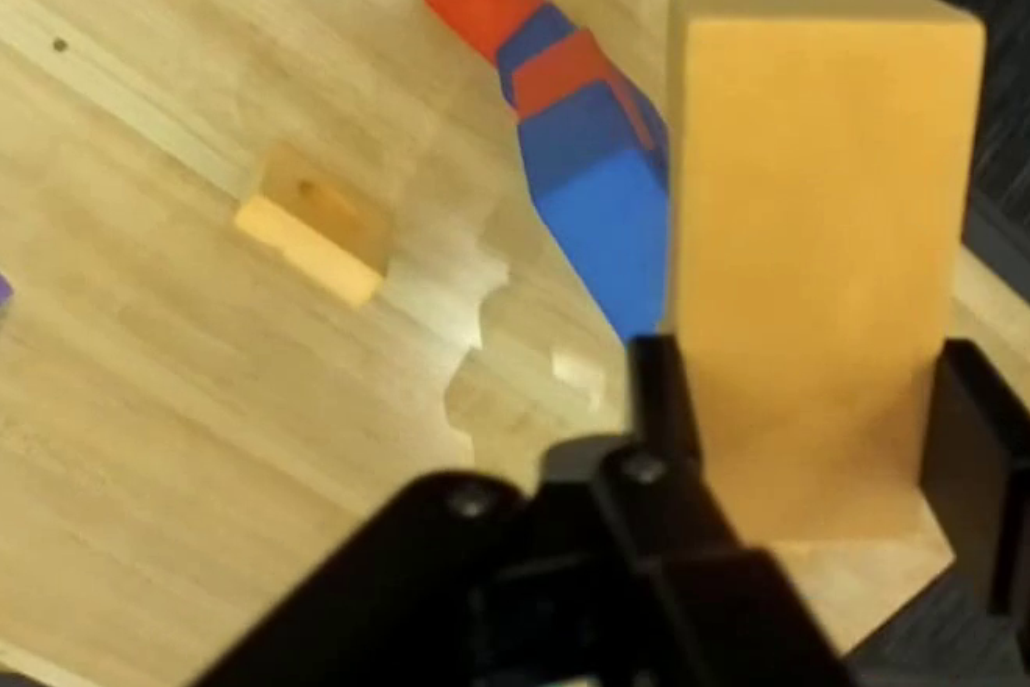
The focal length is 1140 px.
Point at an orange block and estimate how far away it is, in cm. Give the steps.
Position in the image: (826, 177)
Endpoints: (671, 261), (953, 267)
Size in pixels = √((953 − 671)² + (267 − 261)²) = 282 px
True size ≈ 4.1 cm
Distance = focal length × true size ÷ size in pixels = 1140 × 4.1 ÷ 282 = 16.6 cm
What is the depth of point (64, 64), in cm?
57.6
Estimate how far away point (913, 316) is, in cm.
16.8
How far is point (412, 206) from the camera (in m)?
0.631
